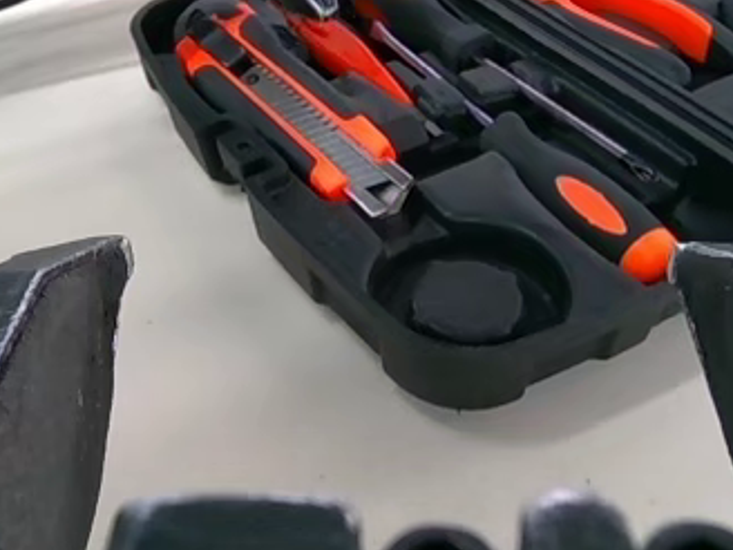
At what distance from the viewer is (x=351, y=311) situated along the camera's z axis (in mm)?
254

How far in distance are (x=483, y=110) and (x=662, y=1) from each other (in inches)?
3.99

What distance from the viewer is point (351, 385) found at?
0.26 m

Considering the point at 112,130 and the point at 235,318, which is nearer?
the point at 235,318

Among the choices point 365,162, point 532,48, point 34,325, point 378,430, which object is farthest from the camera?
point 532,48

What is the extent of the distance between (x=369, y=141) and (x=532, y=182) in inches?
2.21

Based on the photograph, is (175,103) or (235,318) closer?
(235,318)

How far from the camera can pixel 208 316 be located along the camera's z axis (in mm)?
277

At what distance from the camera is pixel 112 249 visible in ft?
0.32

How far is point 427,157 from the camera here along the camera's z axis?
12.56 inches

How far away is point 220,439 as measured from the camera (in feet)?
0.80

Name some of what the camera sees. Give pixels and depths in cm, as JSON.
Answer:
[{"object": "utility knife", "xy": [298, 110], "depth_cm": 31.6}, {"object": "open case", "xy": [535, 291], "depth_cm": 26.0}]

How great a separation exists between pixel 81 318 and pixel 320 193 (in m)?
0.21

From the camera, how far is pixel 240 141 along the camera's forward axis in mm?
304

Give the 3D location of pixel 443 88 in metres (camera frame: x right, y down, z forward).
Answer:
(0.029, -0.070, 0.329)

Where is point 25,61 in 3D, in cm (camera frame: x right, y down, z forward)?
(-15.3, -9.6, 38.9)

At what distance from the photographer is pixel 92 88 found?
0.38m

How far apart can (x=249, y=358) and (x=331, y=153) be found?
7.8 centimetres
